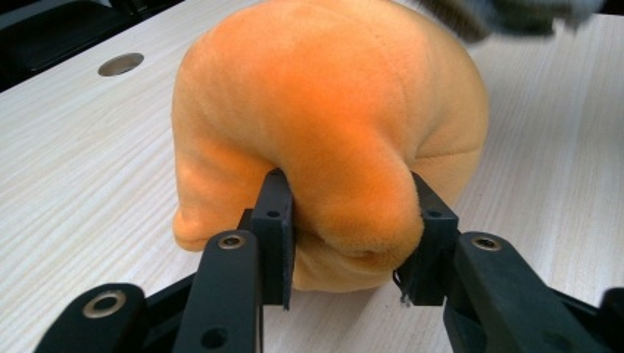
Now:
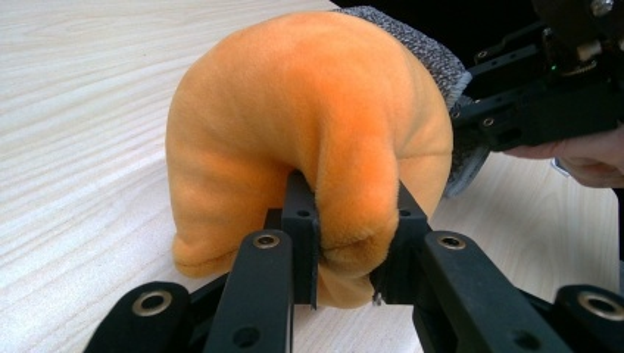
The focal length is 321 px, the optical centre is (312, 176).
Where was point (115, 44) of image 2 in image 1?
[145, 116]
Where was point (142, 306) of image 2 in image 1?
on the gripper
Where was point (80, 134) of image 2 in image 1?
[135, 205]
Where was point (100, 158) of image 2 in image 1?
[155, 220]
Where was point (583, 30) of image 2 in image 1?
out of view
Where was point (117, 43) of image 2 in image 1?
[146, 115]
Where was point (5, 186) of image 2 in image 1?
[89, 271]
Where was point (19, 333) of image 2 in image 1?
out of view
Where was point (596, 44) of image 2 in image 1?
out of view
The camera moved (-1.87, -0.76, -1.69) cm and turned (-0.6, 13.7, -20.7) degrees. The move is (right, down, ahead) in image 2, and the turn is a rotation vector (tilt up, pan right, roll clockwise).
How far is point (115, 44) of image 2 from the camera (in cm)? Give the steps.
Same point in image 1: (145, 116)
Lens distortion: small
Corrected for the turn = (145, 116) rotated by (0.6, -13.7, 20.7) degrees = (73, 23)
Shift in x = 73 − 115 = -42 px
Pixels from centre = 73 − 312 = -239 px
Depth = (focal length × move right − pixels from centre × move ahead) / shift = (321 × (-1.87) − (-239) × (-1.69)) / (-42) = (-600.27 − 403.91) / (-42) = -1004.18 / (-42) = 23.9 cm
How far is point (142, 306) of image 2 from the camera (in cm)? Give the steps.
Same point in image 1: it moves with the camera, so can't triangulate
Depth by eye ≈ 5.7 cm
